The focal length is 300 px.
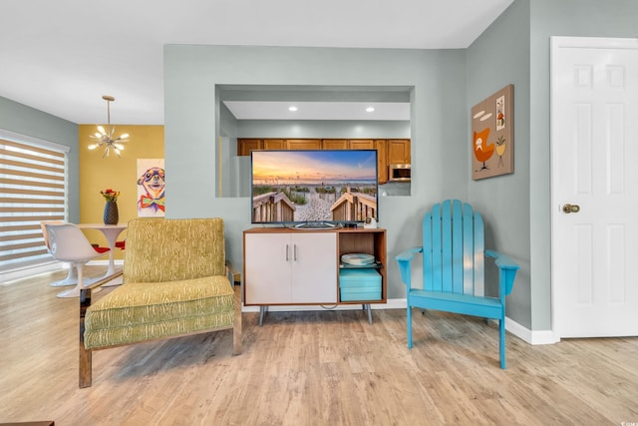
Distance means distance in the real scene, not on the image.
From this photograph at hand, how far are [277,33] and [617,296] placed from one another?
3.33 m

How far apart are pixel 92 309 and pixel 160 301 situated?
35cm

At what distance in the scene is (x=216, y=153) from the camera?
112 inches

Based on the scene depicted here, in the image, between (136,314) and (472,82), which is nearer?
(136,314)

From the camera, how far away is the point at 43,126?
469 cm

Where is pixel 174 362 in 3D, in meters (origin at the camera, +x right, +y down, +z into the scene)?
(-0.93, 0.96, 1.93)

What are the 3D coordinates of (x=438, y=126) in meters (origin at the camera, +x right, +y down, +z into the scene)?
(1.14, -0.83, 2.88)

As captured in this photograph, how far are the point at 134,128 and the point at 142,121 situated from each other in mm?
346

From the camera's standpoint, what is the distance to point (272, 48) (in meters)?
2.82

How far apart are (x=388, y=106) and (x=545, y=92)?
2.30 metres

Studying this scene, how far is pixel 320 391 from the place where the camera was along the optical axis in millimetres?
1603

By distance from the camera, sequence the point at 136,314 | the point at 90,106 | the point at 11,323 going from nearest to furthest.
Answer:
1. the point at 136,314
2. the point at 11,323
3. the point at 90,106

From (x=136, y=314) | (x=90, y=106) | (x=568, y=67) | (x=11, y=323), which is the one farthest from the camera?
(x=90, y=106)

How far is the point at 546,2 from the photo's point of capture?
211cm

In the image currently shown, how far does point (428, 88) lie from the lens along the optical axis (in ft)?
9.49

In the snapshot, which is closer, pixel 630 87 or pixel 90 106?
pixel 630 87

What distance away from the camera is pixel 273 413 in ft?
4.70

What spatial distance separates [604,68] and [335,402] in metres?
2.85

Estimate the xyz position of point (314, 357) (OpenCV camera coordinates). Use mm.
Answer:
(-29, 949, 1973)

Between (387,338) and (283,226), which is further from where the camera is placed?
(283,226)

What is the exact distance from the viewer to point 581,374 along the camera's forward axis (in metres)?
1.73

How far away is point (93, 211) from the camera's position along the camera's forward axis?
5430 mm

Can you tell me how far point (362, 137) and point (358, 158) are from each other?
2.46 meters
